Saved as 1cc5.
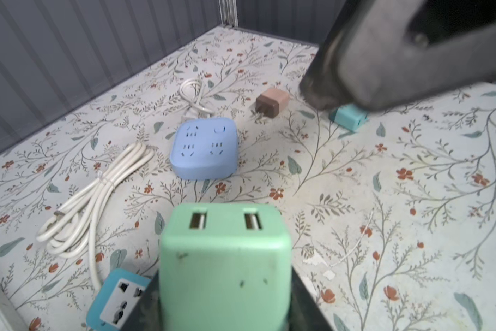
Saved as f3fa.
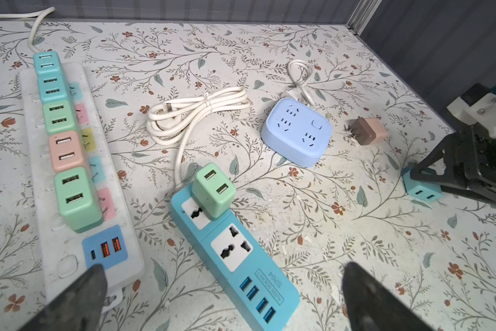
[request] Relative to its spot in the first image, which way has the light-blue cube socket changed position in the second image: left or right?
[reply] right
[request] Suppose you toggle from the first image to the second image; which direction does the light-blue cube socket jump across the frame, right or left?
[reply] right
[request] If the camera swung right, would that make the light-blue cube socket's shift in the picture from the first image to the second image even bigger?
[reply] no
